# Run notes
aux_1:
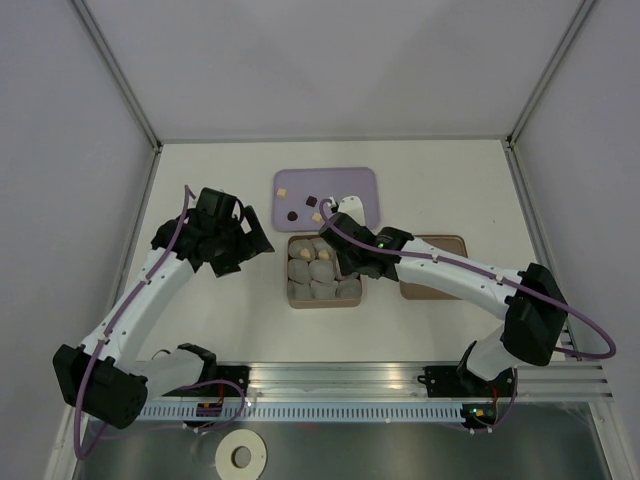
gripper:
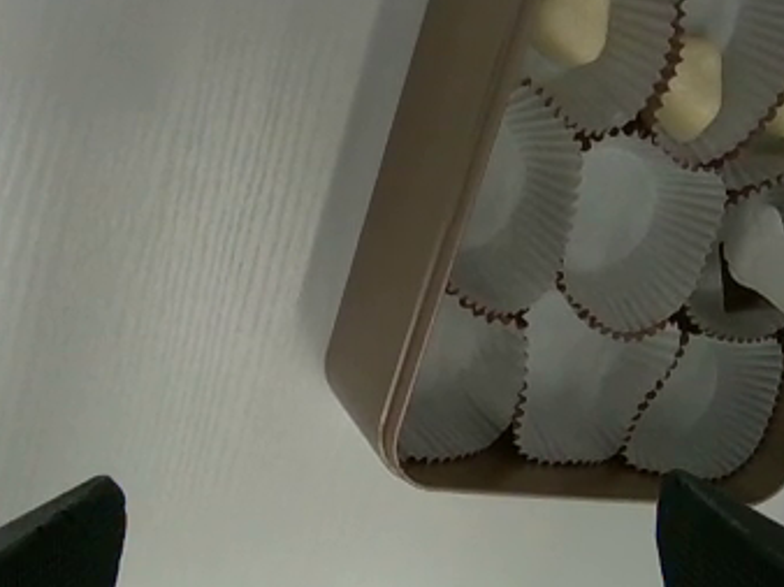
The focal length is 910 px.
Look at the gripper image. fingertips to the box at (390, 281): 14.5 cm
